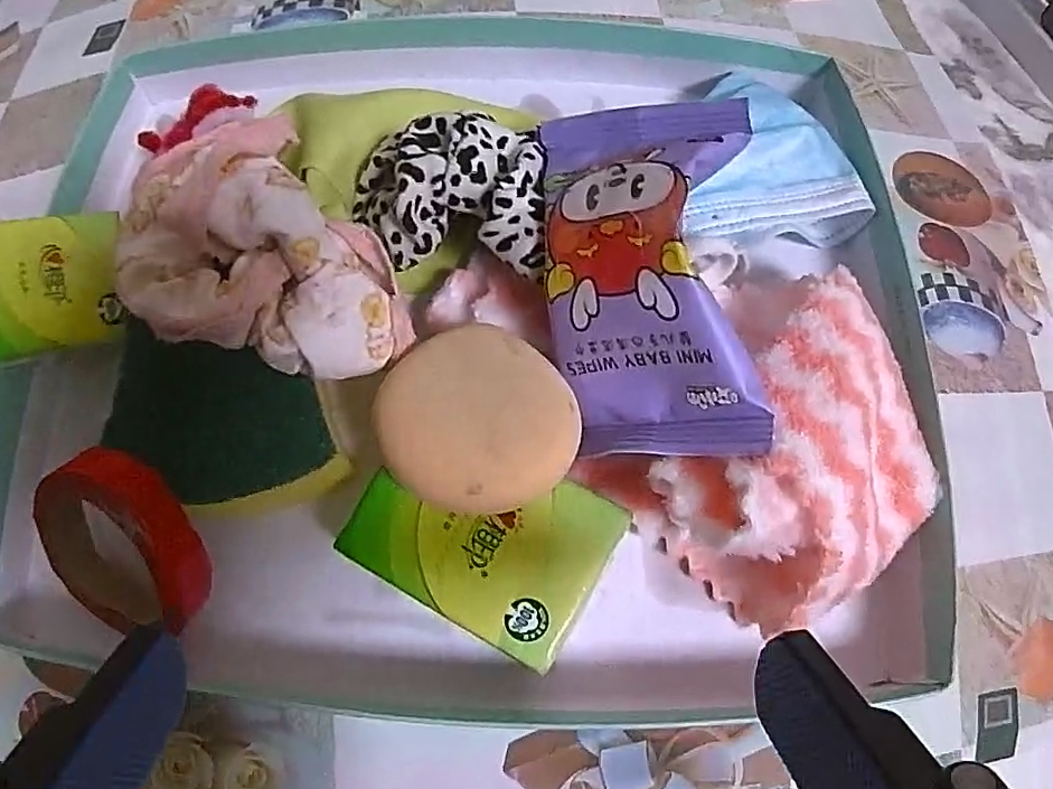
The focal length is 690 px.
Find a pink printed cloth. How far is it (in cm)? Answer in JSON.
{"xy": [231, 255], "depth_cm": 16.8}
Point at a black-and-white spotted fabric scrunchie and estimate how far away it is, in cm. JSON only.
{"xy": [449, 165], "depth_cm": 17.8}
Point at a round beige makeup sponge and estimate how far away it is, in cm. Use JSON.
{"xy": [480, 426], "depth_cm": 16.4}
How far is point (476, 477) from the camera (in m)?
0.16
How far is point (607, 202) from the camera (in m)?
0.16
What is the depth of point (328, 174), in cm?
19.4
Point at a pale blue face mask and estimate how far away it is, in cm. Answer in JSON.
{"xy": [797, 185], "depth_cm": 20.1}
